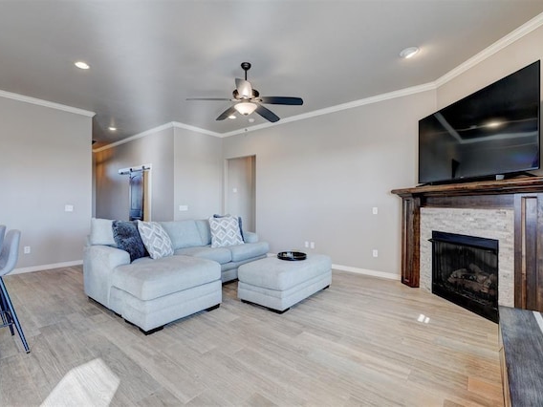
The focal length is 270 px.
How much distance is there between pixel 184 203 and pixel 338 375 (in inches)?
186

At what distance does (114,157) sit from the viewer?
24.3 ft

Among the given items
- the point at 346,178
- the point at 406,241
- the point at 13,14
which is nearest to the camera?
the point at 13,14

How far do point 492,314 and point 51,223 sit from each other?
6247 millimetres

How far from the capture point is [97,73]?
344cm

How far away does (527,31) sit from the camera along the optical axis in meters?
2.60

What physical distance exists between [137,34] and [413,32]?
2.71 meters

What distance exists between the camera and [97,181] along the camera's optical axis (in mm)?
8285

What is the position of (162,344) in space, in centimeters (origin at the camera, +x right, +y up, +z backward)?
(-88, -113, -216)

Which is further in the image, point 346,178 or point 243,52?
point 346,178

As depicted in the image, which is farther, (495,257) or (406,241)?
(406,241)

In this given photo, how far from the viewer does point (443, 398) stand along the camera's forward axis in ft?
5.20

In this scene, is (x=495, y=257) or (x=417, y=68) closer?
(x=495, y=257)

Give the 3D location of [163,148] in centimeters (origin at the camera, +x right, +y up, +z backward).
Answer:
(-233, 119, -584)

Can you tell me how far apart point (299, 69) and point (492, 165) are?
2340 millimetres

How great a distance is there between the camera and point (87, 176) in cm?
501

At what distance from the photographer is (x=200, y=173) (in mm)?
6092

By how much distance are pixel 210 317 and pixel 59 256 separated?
3.67 metres

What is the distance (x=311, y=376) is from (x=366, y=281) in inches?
96.9

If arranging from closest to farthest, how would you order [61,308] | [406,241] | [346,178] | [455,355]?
[455,355]
[61,308]
[406,241]
[346,178]

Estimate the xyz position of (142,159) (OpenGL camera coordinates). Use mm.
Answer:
(-3052, 1056, -6395)

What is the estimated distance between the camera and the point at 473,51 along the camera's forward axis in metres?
2.98

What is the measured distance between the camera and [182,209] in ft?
18.8
